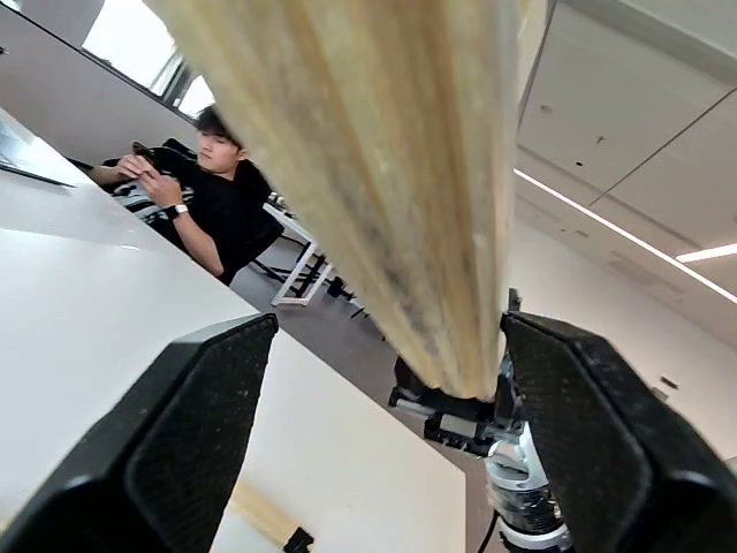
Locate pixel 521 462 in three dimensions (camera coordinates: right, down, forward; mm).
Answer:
(105, 120, 256)

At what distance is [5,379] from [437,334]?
387mm

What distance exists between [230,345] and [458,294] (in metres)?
0.058

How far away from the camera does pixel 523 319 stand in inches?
3.28

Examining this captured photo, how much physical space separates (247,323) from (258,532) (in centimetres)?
31.4

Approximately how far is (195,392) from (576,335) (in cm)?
7.3

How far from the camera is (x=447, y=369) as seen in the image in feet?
0.403

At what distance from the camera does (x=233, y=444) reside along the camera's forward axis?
0.246 ft

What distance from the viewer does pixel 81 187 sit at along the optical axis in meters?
0.783

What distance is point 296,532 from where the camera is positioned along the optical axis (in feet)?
1.096

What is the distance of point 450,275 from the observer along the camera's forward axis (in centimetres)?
9.0

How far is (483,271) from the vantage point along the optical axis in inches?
3.51

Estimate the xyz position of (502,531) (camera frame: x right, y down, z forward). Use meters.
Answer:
(0.105, 0.195, 0.293)

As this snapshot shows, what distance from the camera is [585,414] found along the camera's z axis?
0.061m

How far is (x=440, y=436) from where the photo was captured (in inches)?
8.61

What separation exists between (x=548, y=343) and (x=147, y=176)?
3.721 feet

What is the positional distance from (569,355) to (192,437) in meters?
0.069

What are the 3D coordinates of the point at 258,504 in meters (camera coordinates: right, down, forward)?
(-0.114, 0.197, 0.335)
